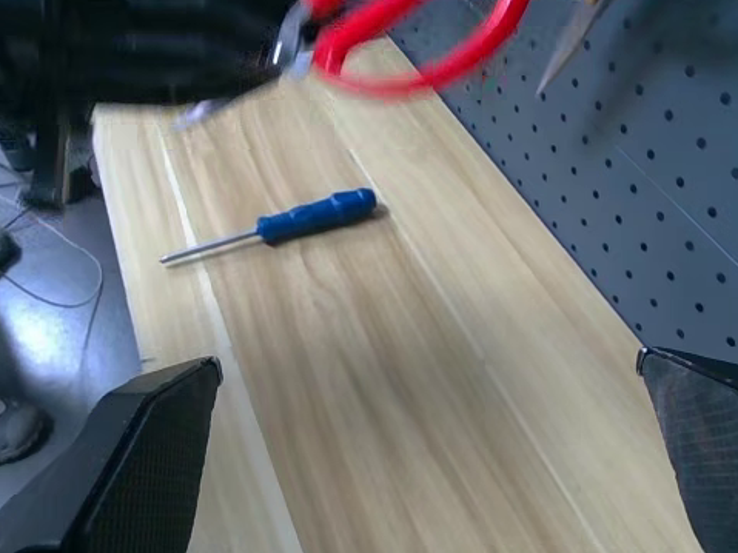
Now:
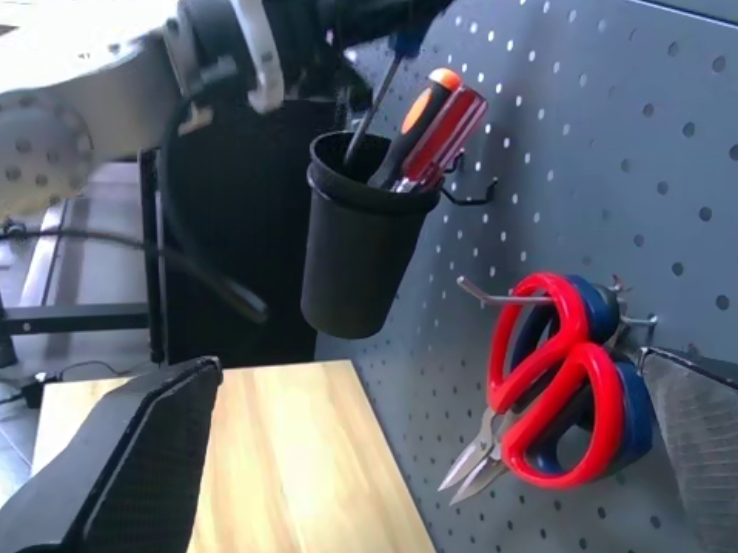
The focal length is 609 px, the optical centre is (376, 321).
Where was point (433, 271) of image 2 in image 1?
out of view
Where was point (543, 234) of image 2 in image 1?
out of view
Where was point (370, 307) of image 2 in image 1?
out of view
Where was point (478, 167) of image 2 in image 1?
out of view
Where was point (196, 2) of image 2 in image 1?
out of view
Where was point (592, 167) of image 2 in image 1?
out of view
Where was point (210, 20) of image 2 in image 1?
out of view
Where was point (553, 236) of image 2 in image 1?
out of view
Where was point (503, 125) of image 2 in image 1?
out of view
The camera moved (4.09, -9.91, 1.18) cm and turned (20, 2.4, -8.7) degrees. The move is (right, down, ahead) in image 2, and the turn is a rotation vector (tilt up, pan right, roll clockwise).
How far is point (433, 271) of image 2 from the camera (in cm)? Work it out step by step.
In image 1: out of view, so can't triangulate
Depth by eye ≈ 43.9 cm
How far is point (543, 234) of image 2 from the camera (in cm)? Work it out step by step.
In image 1: out of view, so can't triangulate
Depth by eye ≈ 30.9 cm
